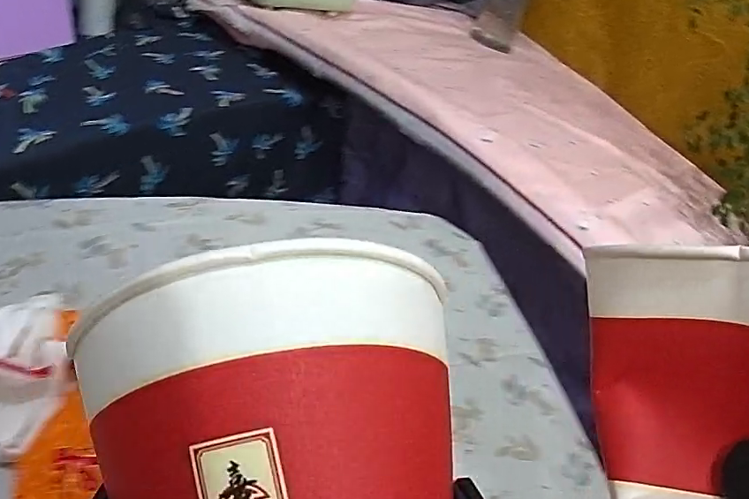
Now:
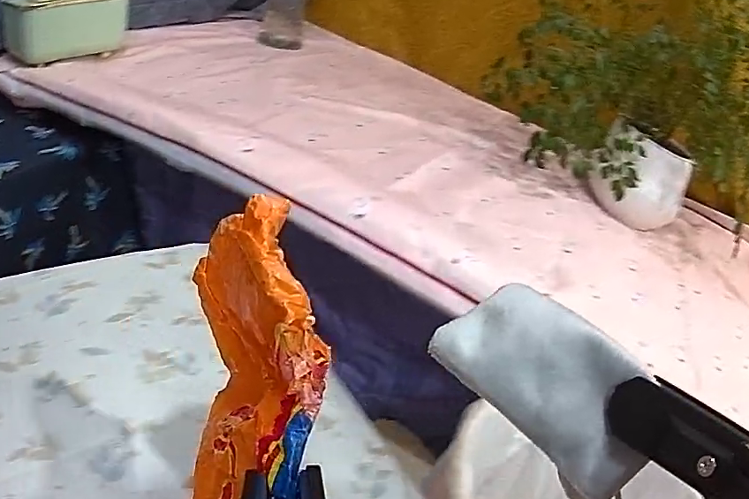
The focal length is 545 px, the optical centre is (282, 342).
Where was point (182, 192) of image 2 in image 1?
[394, 164]
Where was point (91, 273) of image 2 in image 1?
[339, 216]
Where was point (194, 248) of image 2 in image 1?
[433, 219]
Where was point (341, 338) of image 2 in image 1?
hidden
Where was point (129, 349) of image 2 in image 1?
hidden
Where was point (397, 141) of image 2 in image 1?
[604, 166]
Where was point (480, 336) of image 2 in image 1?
moved
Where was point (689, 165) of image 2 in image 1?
out of view
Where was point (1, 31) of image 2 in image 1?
out of view
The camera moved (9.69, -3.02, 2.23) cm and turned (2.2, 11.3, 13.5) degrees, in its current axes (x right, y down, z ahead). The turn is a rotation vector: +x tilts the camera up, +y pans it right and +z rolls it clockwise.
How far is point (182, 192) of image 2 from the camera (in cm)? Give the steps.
In image 1: (394, 164)
Lens distortion: too large to triangulate
Depth by eye: about 79.8 cm
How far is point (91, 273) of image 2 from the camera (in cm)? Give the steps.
In image 1: (339, 216)
Lens distortion: too large to triangulate
Depth by eye: about 44.5 cm
